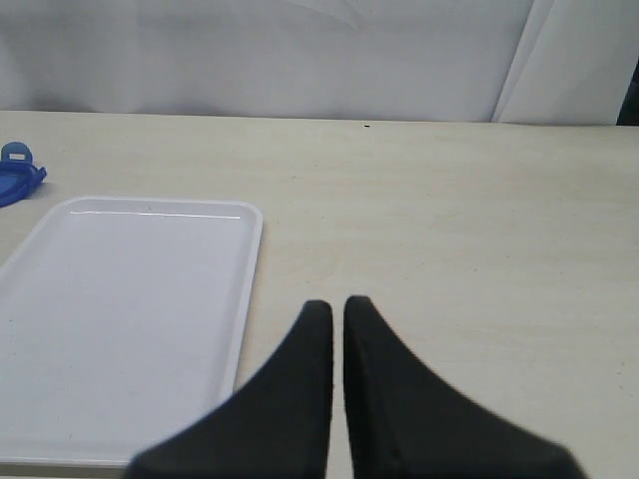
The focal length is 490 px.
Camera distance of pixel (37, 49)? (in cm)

63.3 centimetres

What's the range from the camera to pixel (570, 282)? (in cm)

41.2 centimetres

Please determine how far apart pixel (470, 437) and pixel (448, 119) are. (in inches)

26.4 inches

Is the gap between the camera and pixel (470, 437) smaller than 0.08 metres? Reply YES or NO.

YES

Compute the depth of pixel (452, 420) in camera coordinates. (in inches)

2.5 inches

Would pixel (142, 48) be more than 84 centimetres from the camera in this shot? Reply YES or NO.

NO

